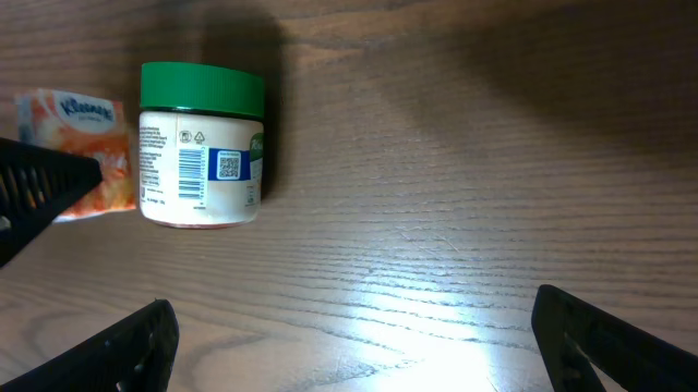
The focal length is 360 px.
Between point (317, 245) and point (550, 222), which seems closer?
point (550, 222)

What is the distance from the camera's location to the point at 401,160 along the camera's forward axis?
0.20 meters

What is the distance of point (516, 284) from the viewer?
0.19m

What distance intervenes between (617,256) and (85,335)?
41.6 cm

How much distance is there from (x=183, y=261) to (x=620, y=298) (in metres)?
0.28

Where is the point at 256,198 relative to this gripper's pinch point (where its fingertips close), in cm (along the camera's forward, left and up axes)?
(10.7, 5.0, 3.2)

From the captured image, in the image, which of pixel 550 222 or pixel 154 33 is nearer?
pixel 550 222

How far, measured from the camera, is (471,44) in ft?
0.60

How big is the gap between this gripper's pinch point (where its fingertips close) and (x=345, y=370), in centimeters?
15.7

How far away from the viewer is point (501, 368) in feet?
0.64

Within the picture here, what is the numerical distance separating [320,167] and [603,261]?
0.519ft

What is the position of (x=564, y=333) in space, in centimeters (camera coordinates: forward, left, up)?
(8.2, -5.1, -3.3)

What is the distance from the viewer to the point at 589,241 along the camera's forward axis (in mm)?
172

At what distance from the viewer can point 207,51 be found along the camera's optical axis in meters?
0.24

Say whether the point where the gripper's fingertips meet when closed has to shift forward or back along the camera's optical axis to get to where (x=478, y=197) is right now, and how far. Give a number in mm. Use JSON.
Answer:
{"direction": "forward", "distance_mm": 94}

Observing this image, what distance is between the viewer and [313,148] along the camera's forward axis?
22.0cm

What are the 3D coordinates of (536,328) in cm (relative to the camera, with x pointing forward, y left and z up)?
(9.5, -5.2, -3.6)

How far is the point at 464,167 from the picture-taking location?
190mm

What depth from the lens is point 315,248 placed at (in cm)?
22.8

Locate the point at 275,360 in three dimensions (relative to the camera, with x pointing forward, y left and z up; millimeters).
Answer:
(250, 50, -118)

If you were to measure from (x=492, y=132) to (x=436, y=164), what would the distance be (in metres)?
0.03

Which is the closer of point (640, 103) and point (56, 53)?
point (640, 103)

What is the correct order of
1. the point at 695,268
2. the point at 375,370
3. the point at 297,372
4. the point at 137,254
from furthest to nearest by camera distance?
the point at 137,254, the point at 297,372, the point at 375,370, the point at 695,268

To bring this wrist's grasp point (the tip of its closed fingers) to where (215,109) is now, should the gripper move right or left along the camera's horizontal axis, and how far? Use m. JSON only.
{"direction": "left", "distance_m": 0.066}

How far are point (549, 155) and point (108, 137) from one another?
256 mm

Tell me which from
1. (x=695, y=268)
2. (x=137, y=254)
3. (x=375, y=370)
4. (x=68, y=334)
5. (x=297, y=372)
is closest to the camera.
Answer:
(x=695, y=268)

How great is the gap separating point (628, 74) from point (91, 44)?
1.179 ft
